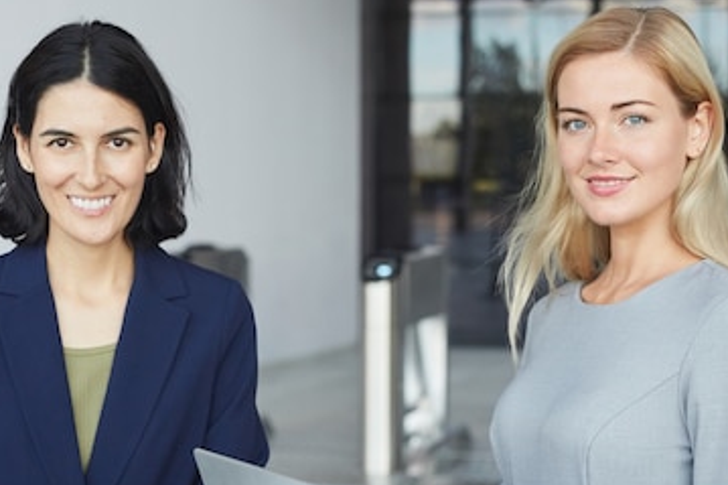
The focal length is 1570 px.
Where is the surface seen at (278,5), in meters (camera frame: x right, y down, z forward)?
(-0.61, -1.69, 11.30)

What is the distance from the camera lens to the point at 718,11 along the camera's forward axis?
12049 mm

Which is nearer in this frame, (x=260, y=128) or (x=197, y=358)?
(x=197, y=358)

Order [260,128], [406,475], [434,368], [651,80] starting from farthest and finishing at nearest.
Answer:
[260,128], [434,368], [406,475], [651,80]

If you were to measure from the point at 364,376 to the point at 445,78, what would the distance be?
5.69m

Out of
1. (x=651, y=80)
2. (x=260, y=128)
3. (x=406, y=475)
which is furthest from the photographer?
(x=260, y=128)

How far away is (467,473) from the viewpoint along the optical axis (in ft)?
23.8

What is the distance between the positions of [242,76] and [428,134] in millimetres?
2449

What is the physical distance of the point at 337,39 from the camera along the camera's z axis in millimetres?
12278

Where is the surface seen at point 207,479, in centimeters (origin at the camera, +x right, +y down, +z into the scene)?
(-18, 28, 184)

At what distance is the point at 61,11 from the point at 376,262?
2512mm

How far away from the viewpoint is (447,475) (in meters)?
7.20

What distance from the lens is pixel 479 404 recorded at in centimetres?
948

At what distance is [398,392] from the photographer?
7414mm

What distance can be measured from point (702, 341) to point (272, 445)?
20.2 ft

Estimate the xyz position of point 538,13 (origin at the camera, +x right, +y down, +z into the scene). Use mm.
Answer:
(1374, -1804, 12468)

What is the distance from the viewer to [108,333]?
2.08 m

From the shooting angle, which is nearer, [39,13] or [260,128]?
[39,13]

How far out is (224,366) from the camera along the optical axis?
210 centimetres

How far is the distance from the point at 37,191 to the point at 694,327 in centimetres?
90

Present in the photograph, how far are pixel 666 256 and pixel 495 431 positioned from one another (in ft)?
0.99

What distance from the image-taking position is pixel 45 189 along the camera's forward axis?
6.55 feet

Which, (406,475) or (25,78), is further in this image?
(406,475)
